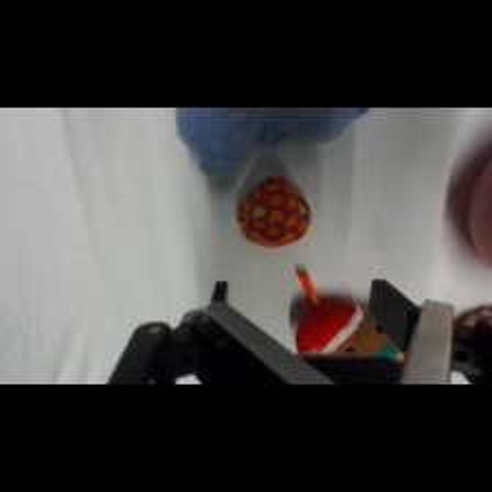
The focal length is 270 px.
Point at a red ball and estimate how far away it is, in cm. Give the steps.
Position in the image: (273, 211)
Endpoints: (249, 240), (297, 192)
Apparent size = √((297 - 249)² + (240 - 192)²) = 68 px
Actual size ≈ 6.0 cm
Depth = focal length × actual size / apparent size = 270 × 6.0 / 68 = 23.8 cm
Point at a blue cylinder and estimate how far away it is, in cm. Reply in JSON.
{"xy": [269, 137], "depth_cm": 22.0}
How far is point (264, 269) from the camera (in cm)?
29.6
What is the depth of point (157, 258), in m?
0.296
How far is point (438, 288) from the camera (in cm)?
29.8
